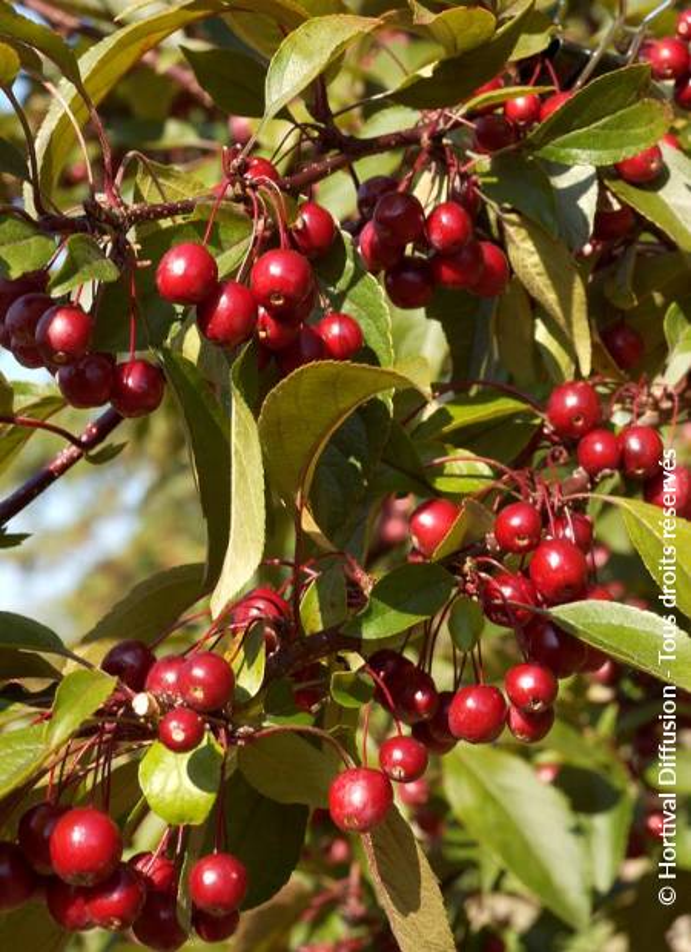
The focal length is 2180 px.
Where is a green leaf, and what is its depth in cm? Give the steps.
Location: (241, 499)
Endpoints: (217, 613), (251, 352)
Size in the image = sqrt((251 - 217)^2 + (613 - 352)^2) = 263 px
Actual size: about 5.5 cm
Depth = focal length * actual size / size in the image = 2180 * 5.5 / 263 = 45.6 cm
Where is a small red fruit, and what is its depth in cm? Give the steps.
Location: (360, 799)
Endpoints: (338, 828), (381, 773)
Size in the image = sqrt((381 - 338)^2 + (828 - 773)^2) = 70 px
Actual size: about 1.4 cm
Depth = focal length * actual size / size in the image = 2180 * 1.4 / 70 = 43.6 cm
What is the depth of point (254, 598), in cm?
49.2
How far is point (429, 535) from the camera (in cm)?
50.3
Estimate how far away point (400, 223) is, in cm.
51.2
